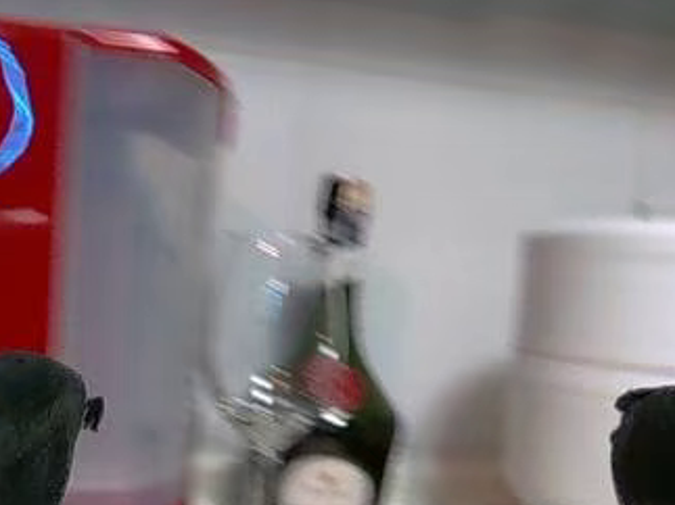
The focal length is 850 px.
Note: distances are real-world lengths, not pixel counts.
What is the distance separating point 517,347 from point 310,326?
12.4cm

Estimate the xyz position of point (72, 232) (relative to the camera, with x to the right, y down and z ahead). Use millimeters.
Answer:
(-117, -9, 366)

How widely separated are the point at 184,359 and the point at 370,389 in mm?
152

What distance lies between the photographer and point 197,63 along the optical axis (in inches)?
15.90

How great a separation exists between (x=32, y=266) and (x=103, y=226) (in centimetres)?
3.6

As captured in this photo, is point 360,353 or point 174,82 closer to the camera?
point 174,82

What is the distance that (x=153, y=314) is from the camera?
389 mm

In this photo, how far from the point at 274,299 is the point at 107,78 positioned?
0.612ft

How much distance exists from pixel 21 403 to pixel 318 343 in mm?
434

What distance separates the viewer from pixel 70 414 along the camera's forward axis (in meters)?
0.09

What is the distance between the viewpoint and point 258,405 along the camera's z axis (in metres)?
0.47

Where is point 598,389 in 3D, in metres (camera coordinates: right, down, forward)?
(0.135, 0.072, 0.444)

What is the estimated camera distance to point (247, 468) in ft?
1.59

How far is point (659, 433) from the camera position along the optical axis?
9.4cm

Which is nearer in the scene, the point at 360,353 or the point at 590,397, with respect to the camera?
the point at 590,397

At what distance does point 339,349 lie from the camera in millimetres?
514

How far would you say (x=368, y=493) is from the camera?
1.665 ft

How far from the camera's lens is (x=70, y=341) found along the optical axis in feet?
1.19

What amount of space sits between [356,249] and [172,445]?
19.1cm

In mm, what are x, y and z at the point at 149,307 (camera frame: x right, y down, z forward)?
(-87, 26, 387)
